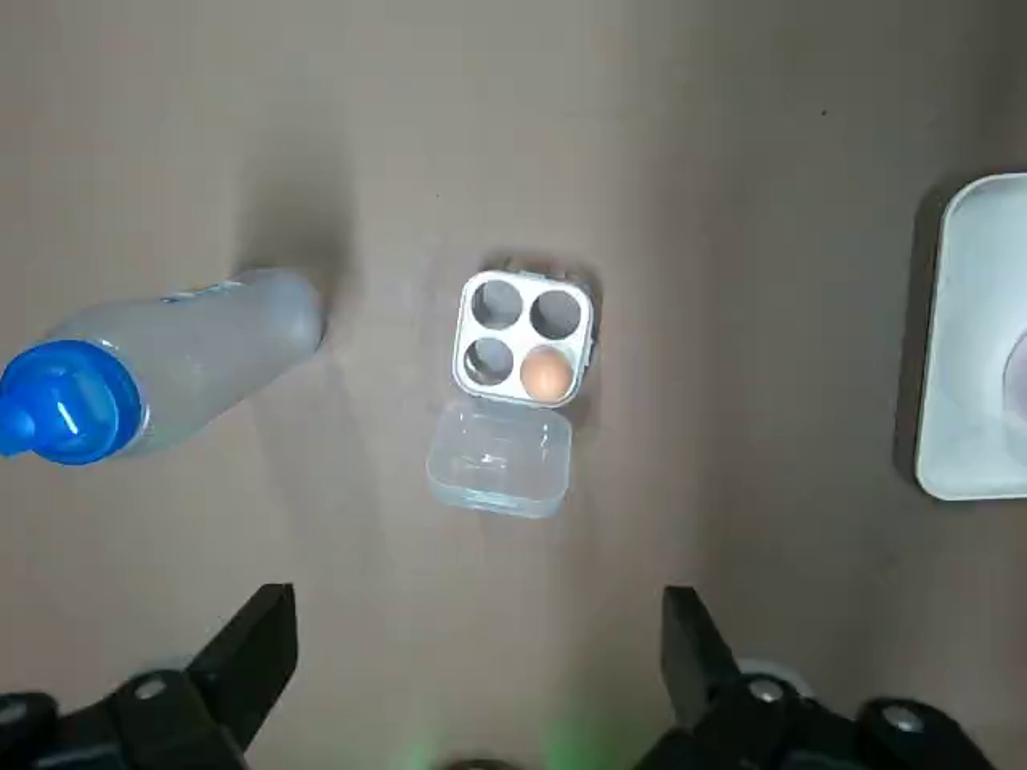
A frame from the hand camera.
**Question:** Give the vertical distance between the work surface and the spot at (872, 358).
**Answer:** It's 0.0 centimeters up.

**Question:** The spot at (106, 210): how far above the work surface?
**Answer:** It's 0.0 centimeters up.

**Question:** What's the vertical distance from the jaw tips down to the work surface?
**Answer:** The tips are 38.5 centimeters up.

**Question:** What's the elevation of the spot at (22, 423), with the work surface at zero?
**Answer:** Its height is 26.1 centimeters.

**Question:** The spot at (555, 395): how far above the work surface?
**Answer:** Its height is 5.7 centimeters.

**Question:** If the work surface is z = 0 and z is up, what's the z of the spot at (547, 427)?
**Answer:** Its height is 1.7 centimeters.

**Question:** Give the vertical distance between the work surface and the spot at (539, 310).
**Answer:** Its height is 1.8 centimeters.

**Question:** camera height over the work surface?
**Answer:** The camera is at 52.0 centimeters.

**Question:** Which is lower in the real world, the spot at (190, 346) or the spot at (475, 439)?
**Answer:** The spot at (475, 439) is lower.

